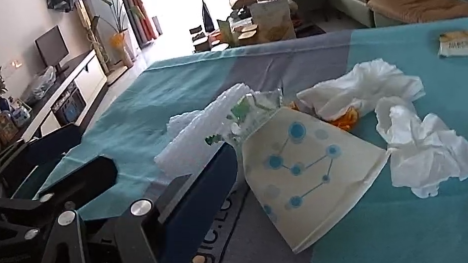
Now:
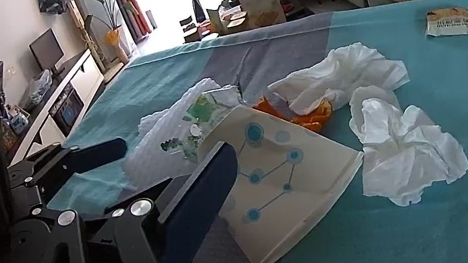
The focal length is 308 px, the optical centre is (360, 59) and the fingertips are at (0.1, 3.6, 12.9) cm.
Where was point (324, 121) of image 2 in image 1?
[351, 125]
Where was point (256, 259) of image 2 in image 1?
[294, 242]
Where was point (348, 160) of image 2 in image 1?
[378, 157]
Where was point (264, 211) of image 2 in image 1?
[305, 198]
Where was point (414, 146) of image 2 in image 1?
[431, 148]
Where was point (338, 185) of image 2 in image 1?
[370, 178]
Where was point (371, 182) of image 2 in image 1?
[398, 175]
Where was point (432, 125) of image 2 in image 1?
[448, 130]
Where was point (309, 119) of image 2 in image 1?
[337, 124]
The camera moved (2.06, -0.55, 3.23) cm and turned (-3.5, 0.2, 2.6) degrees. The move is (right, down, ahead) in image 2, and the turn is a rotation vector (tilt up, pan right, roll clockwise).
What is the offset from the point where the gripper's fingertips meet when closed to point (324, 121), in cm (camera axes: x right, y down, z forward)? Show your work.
Same point in image 1: (351, 125)
Lens distortion: small
Corrected for the turn = (351, 125) rotated by (3.5, -0.2, -2.6) degrees = (353, 106)
Disparity in x = 353 − 324 = 29 px
Pixels from centre = 353 − 360 = -7 px
Depth = (focal length × move right − pixels from centre × move ahead) / disparity = (308 × 2.06 − (-7) × 3.23) / 29 = (634.48 − (-22.61)) / 29 = 657.09 / 29 = 22.7 cm
Right of the camera = (x − centre x) × depth / focal length = (324 − 360) × 22.7 / 308 = -2.7 cm
Down from the camera = (y − centre y) × depth / focal length = (121 − 59) × 22.7 / 308 = 4.6 cm
Offset = (right, down, depth) − fingertips = (-2.7, 4.6, 22.7) − (0.1, 3.6, 12.9) = (-2.8, 1.0, 9.8) cm
Would the fingertips close on that exact spot? no
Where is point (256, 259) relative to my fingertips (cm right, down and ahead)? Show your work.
Same point in image 1: (294, 242)
Lens distortion: too large to triangulate
Estimated depth ≈ 13.4 cm
Right of the camera ≈ -5.6 cm
Down from the camera ≈ 10.8 cm
Offset = (right, down, depth) − fingertips = (-5.6, 10.8, 13.4) − (0.1, 3.6, 12.9) = (-5.7, 7.2, 0.5) cm
Would the fingertips close on that exact spot? no
